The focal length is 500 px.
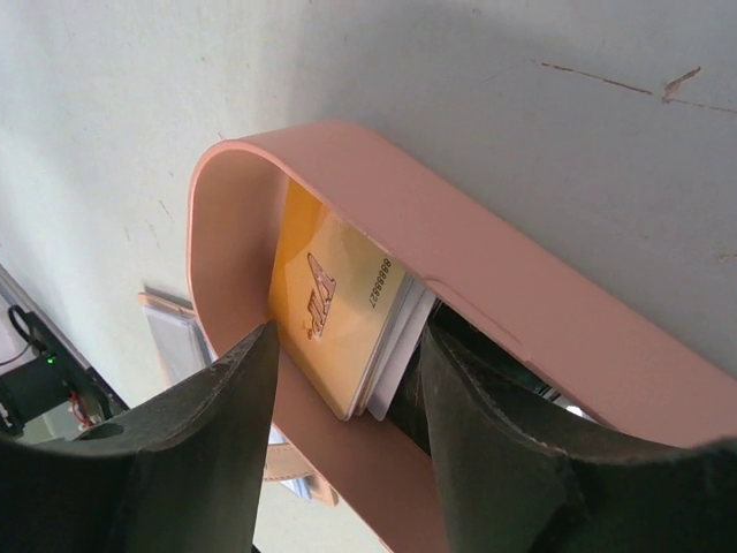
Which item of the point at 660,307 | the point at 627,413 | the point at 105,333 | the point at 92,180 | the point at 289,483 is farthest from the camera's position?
the point at 105,333

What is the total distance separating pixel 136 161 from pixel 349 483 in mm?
203

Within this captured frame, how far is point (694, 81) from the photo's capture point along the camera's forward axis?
97 mm

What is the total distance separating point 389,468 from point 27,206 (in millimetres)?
443

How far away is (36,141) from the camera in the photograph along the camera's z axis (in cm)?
35.6

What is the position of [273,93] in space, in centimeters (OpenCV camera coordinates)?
(-3.4, -6.4, 17.4)

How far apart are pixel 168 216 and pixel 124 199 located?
2.01 inches

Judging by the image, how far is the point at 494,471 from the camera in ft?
0.244

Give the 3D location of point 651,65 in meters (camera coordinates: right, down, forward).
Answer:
(0.057, -0.042, 0.100)

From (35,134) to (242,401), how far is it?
0.360 meters

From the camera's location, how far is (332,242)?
0.149 m

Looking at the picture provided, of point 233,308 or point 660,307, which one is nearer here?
point 660,307

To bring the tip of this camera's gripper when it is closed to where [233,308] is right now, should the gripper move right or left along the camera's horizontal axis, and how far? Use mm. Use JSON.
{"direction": "left", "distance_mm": 46}

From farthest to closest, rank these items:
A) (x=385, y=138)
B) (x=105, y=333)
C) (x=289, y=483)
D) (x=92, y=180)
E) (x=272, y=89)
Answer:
(x=105, y=333)
(x=92, y=180)
(x=289, y=483)
(x=272, y=89)
(x=385, y=138)

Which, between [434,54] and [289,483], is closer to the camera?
[434,54]

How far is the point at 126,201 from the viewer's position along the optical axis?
0.963ft

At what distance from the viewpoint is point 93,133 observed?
0.285 meters

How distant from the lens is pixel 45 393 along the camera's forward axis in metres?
0.545

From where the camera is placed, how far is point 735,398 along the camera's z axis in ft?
0.347

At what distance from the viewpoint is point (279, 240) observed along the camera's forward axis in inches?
6.74

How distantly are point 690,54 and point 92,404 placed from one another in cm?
60.9

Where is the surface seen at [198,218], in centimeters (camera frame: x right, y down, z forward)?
(-5.5, -1.9, 15.8)

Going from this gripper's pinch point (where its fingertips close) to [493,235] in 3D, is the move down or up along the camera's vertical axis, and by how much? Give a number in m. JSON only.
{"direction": "up", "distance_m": 0.027}

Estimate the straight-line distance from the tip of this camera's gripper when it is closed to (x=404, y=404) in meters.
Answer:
0.040

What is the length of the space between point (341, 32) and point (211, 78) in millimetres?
73

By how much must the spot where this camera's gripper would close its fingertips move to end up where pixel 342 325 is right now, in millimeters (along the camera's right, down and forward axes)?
(-2, -1, 9)

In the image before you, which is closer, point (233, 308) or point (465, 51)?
point (465, 51)
